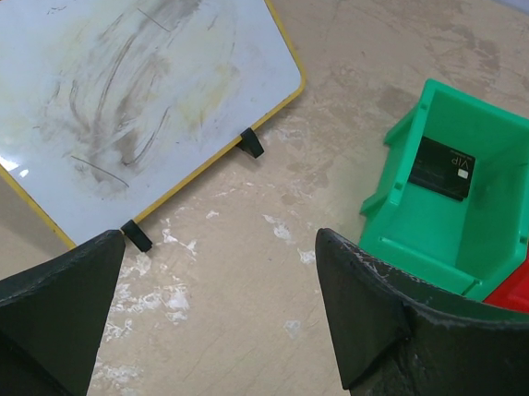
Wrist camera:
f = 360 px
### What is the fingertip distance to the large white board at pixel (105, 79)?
The fingertips are 22.1 cm from the large white board at pixel (105, 79).

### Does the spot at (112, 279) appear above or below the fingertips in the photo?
The spot at (112, 279) appears below the fingertips in the photo.

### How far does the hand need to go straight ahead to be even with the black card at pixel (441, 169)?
19.1 cm more.

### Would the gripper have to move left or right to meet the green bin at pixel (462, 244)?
For the green bin at pixel (462, 244), it's right.

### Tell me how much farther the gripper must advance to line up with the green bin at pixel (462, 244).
It's 11.6 cm.

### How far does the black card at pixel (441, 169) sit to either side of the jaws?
Looks like 23.6 cm to the right.

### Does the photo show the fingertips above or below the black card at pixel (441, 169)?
The fingertips appear below the black card at pixel (441, 169) in the photo.

